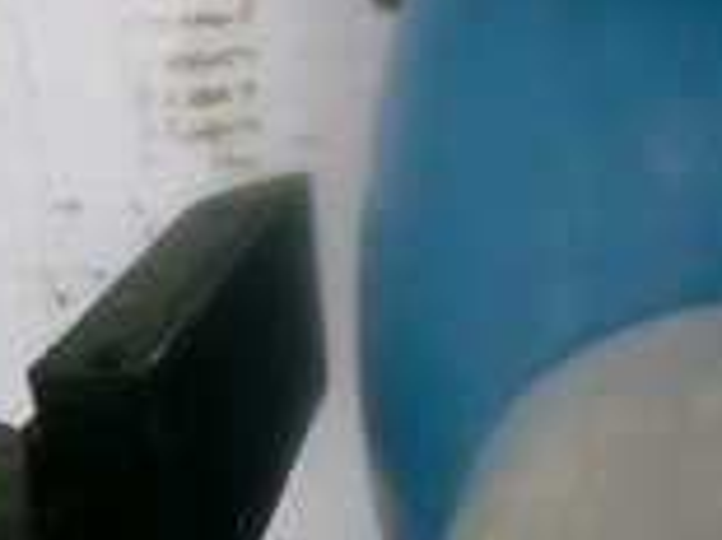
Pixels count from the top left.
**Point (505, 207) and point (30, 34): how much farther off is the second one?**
26 cm

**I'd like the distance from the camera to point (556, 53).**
7 cm

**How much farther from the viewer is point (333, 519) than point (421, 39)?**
27 cm

